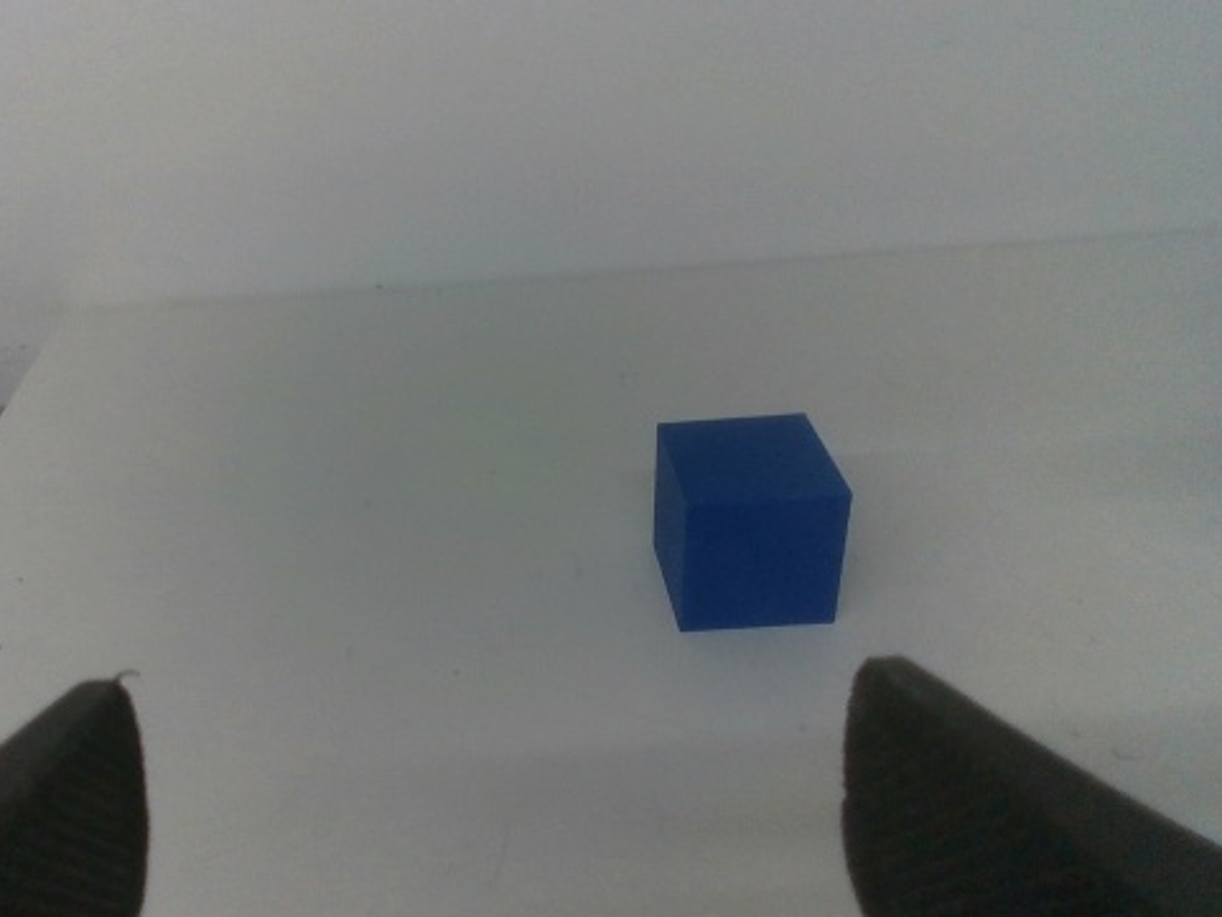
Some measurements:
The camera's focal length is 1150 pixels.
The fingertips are 15.9 cm off the table.
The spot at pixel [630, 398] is 0.0 cm above the table.
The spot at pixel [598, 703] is 0.0 cm above the table.
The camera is 24.9 cm above the table.
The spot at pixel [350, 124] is 8.7 cm above the table.
